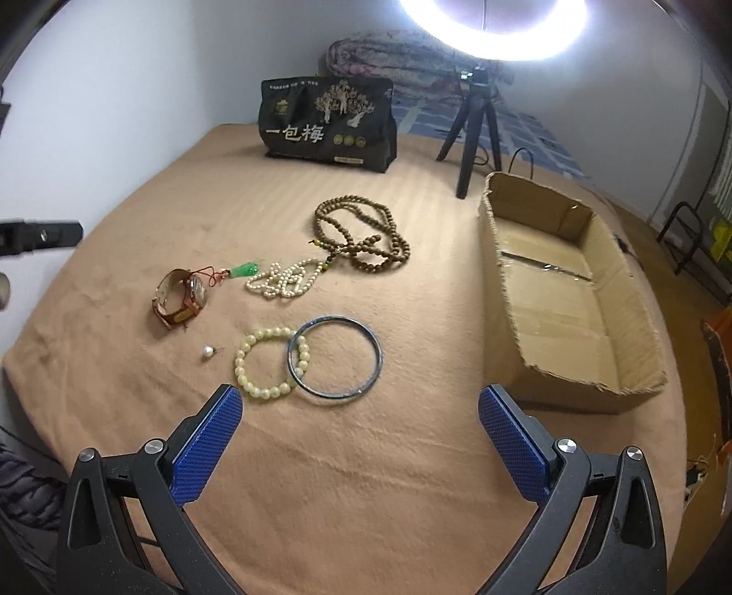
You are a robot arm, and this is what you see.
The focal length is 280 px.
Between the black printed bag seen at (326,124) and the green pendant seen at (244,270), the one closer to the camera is the green pendant.
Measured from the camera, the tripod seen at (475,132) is 321 mm away.
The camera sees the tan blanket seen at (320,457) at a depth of 164 mm.
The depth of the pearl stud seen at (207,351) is 205 mm.
